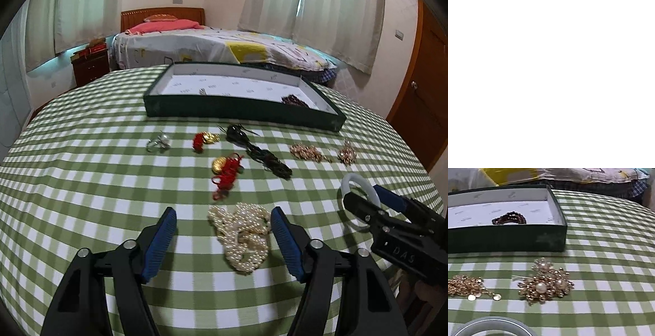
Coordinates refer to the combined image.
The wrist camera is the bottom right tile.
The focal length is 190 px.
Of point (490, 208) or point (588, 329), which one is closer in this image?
point (588, 329)

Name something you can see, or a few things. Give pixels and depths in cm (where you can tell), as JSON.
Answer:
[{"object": "green tray", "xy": [466, 242], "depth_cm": 21.3}, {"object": "dark red bead bracelet", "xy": [509, 220]}, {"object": "green-checked desk", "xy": [639, 304], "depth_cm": 17.2}]

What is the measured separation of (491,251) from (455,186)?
616mm

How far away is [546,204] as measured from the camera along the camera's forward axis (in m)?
0.38

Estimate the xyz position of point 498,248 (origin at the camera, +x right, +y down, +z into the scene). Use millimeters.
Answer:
(-63, -5, 223)

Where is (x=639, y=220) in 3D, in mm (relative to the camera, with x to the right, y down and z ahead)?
(191, -75, 382)

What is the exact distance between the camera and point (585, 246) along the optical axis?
254 mm

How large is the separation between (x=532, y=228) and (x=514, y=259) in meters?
0.04

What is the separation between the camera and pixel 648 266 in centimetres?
23.5

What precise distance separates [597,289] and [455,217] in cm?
28.0

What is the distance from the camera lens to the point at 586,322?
5.85 inches

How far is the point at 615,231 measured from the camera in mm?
309

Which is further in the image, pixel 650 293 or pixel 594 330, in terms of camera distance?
pixel 650 293

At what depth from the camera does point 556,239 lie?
0.730ft

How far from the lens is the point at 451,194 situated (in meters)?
0.37

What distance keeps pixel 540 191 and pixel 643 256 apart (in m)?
0.24

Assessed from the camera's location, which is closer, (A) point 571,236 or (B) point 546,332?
(B) point 546,332

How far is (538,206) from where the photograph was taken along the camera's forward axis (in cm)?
36.9
